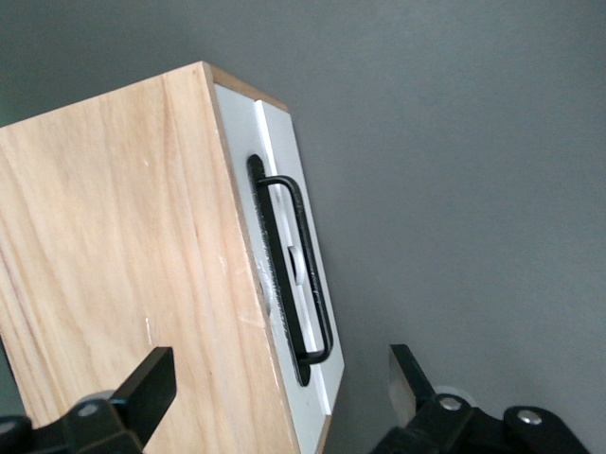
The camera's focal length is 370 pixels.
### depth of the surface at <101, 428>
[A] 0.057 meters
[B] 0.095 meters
B

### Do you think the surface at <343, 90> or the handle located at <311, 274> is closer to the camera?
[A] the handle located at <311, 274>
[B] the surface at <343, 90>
A

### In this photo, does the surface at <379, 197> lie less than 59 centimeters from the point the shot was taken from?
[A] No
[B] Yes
B

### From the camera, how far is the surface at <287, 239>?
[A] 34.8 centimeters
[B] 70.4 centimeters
A

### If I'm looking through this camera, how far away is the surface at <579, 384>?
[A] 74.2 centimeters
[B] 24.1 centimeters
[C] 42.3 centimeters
C

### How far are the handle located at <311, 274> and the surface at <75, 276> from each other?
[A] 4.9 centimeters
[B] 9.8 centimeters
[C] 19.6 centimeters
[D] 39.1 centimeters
C

